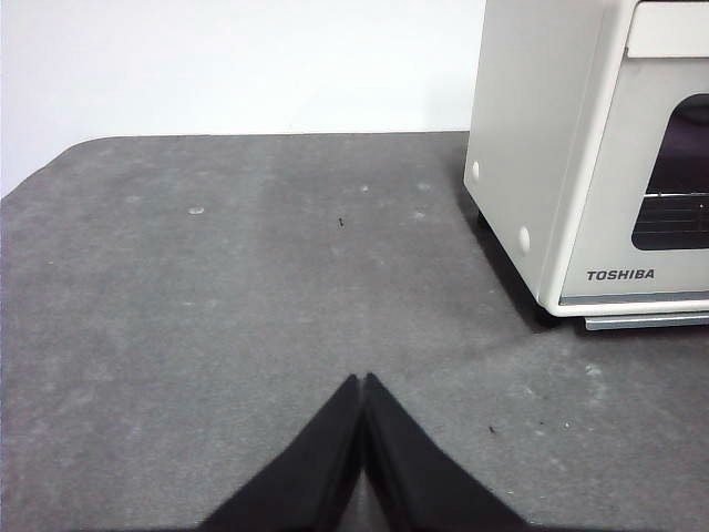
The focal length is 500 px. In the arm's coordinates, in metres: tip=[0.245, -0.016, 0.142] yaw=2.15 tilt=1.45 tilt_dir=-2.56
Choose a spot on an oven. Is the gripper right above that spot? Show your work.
Oven: at (533, 167)
Where the gripper would land: below the picture
Offset right in the picture ≈ 0.107 m
Offset up in the picture ≈ 0.217 m
Picture right, in the arm's axes = (cos(yaw), sin(yaw)) = (cos(2.15), sin(2.15)) = (-0.547, 0.837)
Picture up, in the arm's axes = (-sin(yaw), cos(yaw)) = (-0.837, -0.547)
Move = offset right × picture right + offset up × picture up = 0.107 × (-0.547, 0.837) + 0.217 × (-0.837, -0.547) = (-0.240, -0.029) m
New position = tip + move = (0.245, -0.016) + (-0.240, -0.029) = (0.005, -0.045) m
Length of the move = √((-0.240)² + (-0.029)²) = 0.242 m
Lined up (within 0.02 m)? 0.242 ≥ 0.02, so no
